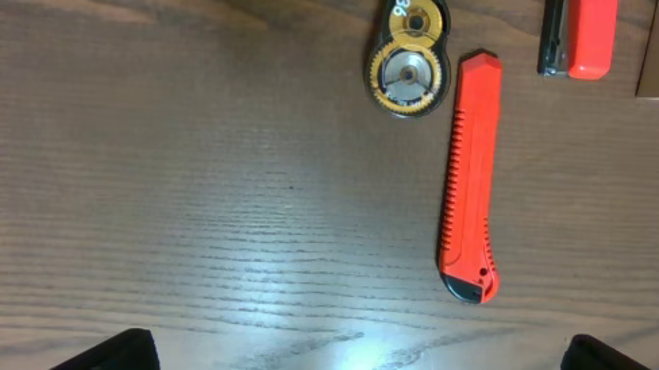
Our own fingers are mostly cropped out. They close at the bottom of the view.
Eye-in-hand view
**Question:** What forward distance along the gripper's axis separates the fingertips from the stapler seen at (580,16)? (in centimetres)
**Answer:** 16.6 centimetres in the pointing direction.

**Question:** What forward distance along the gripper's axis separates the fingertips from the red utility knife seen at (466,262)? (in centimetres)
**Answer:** 15.1 centimetres in the pointing direction.

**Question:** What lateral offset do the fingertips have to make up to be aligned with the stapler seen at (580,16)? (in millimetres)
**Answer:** My estimate is 112 millimetres right.

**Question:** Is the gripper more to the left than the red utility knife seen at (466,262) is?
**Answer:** yes

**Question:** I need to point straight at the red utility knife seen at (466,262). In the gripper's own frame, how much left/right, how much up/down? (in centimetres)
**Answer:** Move 6.7 centimetres right and 7.8 centimetres down.

